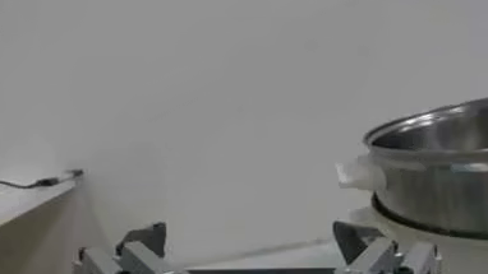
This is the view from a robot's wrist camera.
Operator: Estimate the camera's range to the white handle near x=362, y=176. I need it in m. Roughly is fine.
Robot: 0.42 meters
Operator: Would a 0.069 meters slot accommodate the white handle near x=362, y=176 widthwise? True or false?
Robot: True
